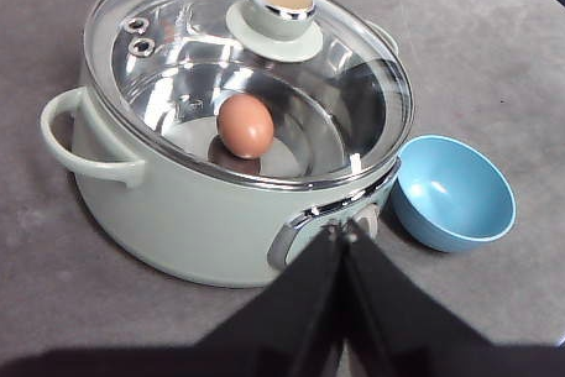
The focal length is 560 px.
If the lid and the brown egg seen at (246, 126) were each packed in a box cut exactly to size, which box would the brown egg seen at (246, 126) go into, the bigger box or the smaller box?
the smaller box
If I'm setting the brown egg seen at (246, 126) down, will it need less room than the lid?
yes
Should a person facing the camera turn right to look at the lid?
yes
